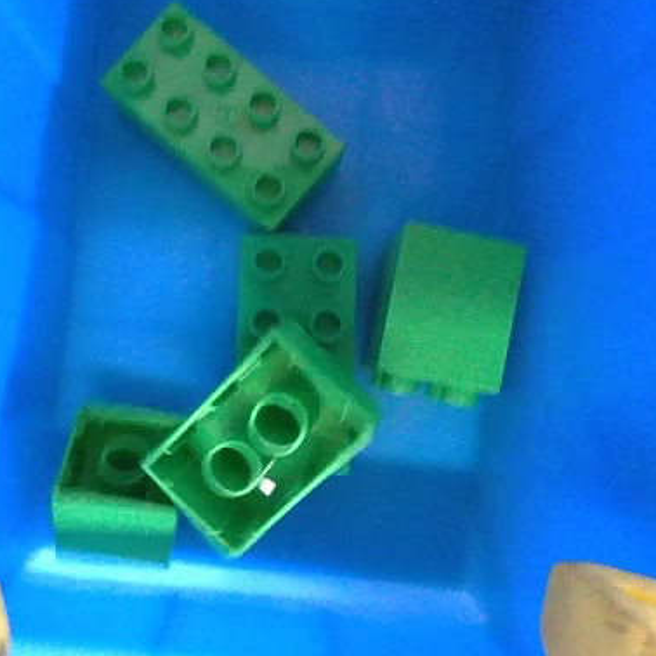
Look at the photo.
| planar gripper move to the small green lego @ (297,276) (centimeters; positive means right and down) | 0.8, -1.1 |
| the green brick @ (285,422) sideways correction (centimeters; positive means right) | 0.4 |
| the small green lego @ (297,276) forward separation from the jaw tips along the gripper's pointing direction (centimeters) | 10.3 |
